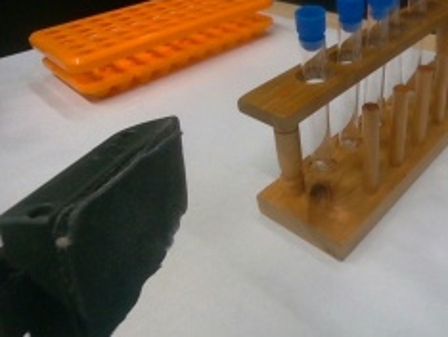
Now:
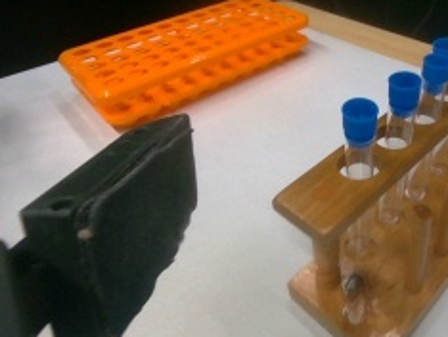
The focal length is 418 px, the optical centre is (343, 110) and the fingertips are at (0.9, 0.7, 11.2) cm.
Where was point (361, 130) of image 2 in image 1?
[311, 29]
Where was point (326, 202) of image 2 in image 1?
[285, 97]
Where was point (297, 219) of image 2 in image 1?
[259, 110]
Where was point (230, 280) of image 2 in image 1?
[203, 204]
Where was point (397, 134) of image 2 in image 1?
[347, 58]
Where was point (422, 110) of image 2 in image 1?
[370, 35]
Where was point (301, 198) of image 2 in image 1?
[263, 96]
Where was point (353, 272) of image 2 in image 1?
[316, 182]
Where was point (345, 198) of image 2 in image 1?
[301, 94]
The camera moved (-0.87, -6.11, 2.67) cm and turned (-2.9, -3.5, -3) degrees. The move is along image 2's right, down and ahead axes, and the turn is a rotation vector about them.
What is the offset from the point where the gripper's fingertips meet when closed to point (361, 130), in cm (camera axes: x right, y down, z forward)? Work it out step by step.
Same point in image 1: (311, 29)
Lens distortion: small
Corrected for the turn = (311, 29) rotated by (2.9, 3.5, 3) degrees = (341, 6)
Disparity in y = 6 - 130 = -124 px
Pixels from centre = 6 - 110 = -104 px
Depth = (focal length · move down - pixels from centre · move ahead) / disparity = (418 · (-6.11) - (-104) · 2.67) / (-124) = (-2553.98 - (-277.68)) / (-124) = -2276.3 / (-124) = 18.4 cm
Right of the camera = (x - centre x) · depth / focal length = (361 - 343) · 18.4 / 418 = 0.8 cm
Down from the camera = (y - centre y) · depth / focal length = (130 - 110) · 18.4 / 418 = 0.9 cm
From the fingertips = (right, down, depth) - fingertips = (0.8, 0.9, 18.4) - (0.9, 0.7, 11.2) = (-0.1, 0.2, 7.2) cm
Between the fingers? no
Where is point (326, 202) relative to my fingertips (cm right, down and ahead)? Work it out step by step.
Same point in image 1: (285, 97)
Lens distortion: small
Corrected for the turn = (285, 97) rotated by (2.9, 3.5, 3) degrees = (312, 74)
Disparity in y = 74 - 202 = -128 px
Pixels from centre = 74 - 110 = -36 px
Depth = (focal length · move down - pixels from centre · move ahead) / disparity = (418 · (-6.11) - (-36) · 2.67) / (-128) = (-2553.98 - (-96.12)) / (-128) = -2457.86 / (-128) = 19.2 cm
Right of the camera = (x - centre x) · depth / focal length = (326 - 343) · 19.2 / 418 = -0.8 cm
Down from the camera = (y - centre y) · depth / focal length = (202 - 110) · 19.2 / 418 = 4.2 cm
From the fingertips = (right, down, depth) - fingertips = (-0.8, 4.2, 19.2) - (0.9, 0.7, 11.2) = (-1.7, 3.5, 8.0) cm
Between the fingers? no
